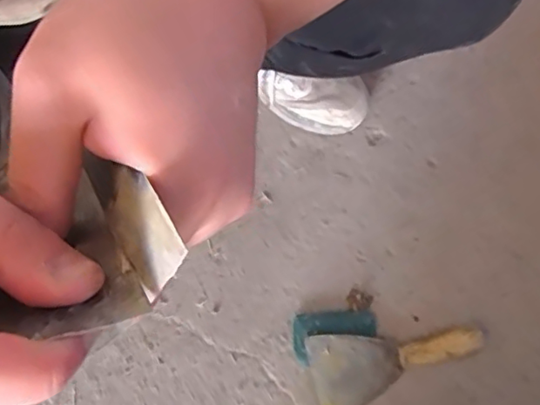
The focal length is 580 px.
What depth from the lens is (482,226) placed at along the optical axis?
2.386 feet

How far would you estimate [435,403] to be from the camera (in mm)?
653

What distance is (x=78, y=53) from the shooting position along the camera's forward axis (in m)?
0.167

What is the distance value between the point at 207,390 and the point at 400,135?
1.344 ft

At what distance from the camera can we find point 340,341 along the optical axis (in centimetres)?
66.7

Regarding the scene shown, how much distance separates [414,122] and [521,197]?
0.549 feet

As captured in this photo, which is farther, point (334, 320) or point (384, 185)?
point (384, 185)

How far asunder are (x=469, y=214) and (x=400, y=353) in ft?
0.665

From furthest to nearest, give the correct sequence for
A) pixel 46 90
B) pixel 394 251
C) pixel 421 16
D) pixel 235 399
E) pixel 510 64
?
pixel 510 64
pixel 394 251
pixel 235 399
pixel 421 16
pixel 46 90

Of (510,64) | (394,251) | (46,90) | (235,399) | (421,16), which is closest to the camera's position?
(46,90)

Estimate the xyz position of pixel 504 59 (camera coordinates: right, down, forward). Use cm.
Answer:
(33.0, -20.1, 82.0)

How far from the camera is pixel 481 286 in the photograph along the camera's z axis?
2.297ft

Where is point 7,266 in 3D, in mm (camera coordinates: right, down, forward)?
(-73, 18, 158)

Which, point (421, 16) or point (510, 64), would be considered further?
point (510, 64)

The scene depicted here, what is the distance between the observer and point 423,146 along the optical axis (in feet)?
2.524

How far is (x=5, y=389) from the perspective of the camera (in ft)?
0.441

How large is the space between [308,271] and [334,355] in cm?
10.6

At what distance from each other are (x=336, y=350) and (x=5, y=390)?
564 millimetres

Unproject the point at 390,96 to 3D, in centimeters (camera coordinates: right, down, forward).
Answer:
(16.7, -14.7, 80.5)

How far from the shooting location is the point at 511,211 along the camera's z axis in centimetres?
73.5

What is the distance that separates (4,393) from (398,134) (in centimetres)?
69.5

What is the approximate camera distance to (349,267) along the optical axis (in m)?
0.712

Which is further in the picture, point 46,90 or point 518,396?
point 518,396
